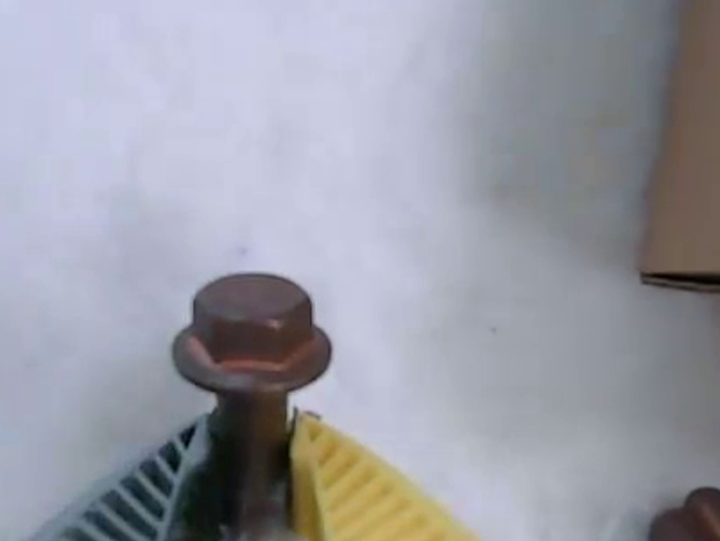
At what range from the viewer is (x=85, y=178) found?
13.0 cm

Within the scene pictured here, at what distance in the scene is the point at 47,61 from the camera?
0.13 m

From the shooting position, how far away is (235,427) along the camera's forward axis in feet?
0.37

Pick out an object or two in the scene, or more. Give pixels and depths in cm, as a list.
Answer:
- copper hex-head bolt (249, 332): 10.1 cm

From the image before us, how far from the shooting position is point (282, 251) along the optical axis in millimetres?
133

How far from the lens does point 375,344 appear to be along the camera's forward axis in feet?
0.44

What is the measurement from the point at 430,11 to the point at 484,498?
0.08 metres

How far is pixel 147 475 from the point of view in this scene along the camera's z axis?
11.1 centimetres

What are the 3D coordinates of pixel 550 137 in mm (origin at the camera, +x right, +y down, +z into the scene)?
(30, -21, 136)

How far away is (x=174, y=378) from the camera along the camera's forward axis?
0.13 meters

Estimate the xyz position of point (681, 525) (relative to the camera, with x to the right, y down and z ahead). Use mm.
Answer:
(49, 40, 132)

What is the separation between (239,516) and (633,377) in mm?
67

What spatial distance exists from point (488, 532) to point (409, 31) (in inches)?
3.25

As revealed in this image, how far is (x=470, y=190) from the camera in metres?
0.14

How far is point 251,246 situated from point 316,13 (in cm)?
3.9
